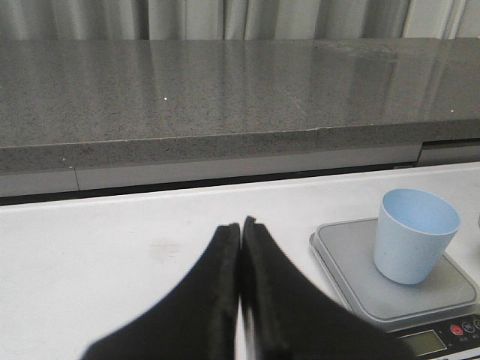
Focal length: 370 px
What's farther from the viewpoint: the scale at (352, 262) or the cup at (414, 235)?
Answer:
the scale
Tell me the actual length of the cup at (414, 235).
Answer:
100 mm
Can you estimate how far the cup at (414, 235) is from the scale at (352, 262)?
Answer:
93 mm
